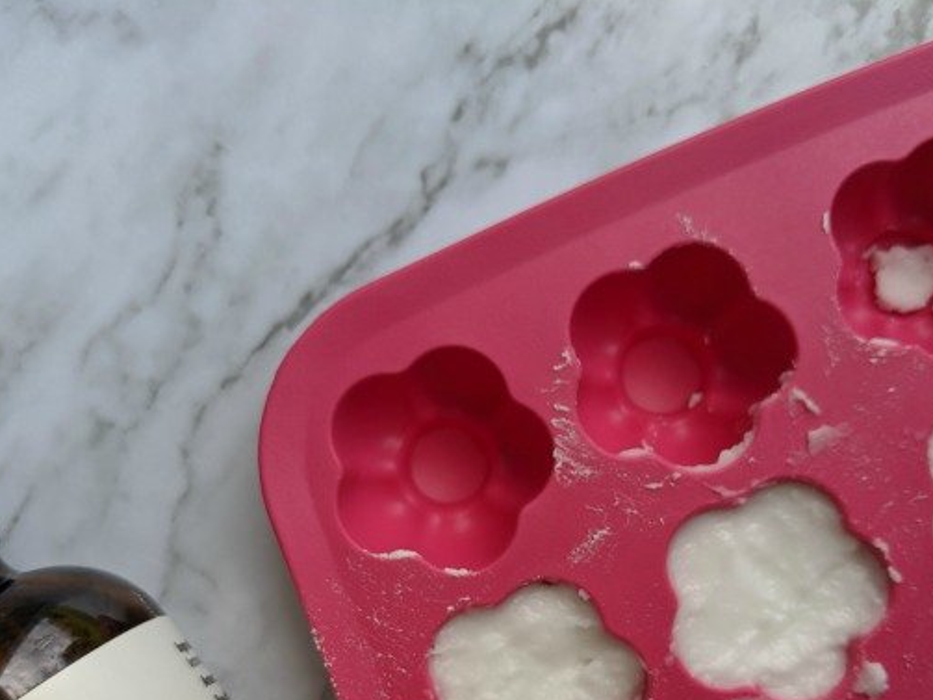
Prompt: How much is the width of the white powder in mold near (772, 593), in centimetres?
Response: 3.1 centimetres

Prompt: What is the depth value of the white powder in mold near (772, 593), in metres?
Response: 0.259 metres

